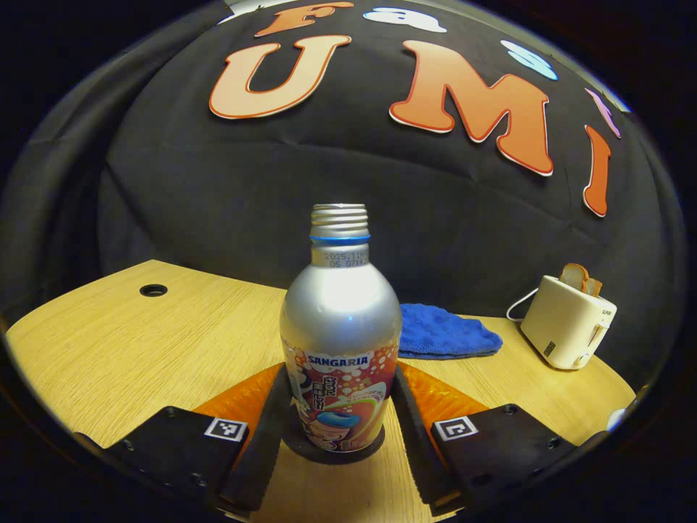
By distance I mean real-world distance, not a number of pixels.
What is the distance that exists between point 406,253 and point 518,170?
156 millimetres

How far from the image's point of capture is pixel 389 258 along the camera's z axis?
21.0 centimetres

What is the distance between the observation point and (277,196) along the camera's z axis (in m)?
0.194

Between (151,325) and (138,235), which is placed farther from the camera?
(138,235)

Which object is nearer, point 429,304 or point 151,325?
point 151,325

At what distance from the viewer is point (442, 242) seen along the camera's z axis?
20.2 centimetres

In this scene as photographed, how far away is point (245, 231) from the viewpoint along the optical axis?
206 millimetres

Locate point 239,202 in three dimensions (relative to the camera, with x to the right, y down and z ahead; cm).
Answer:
(-10.3, -6.4, 19.6)

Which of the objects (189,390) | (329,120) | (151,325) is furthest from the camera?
(329,120)

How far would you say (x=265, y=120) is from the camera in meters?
0.168

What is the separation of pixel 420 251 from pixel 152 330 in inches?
8.87

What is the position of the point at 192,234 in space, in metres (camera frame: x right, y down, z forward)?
(-0.166, -0.033, 0.208)

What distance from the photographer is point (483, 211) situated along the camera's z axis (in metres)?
0.188

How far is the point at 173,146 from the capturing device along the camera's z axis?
0.174 m

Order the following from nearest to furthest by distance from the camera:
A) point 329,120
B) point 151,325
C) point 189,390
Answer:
point 189,390, point 151,325, point 329,120

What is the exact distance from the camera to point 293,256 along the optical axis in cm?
21.5

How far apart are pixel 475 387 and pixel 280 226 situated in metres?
0.214

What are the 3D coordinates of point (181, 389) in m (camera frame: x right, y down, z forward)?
(-0.080, 0.071, 0.074)

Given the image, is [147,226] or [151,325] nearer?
[151,325]

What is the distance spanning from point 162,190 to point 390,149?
0.245 meters

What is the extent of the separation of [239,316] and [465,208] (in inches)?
8.59

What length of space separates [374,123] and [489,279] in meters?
0.209

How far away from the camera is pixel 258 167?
7.28 inches
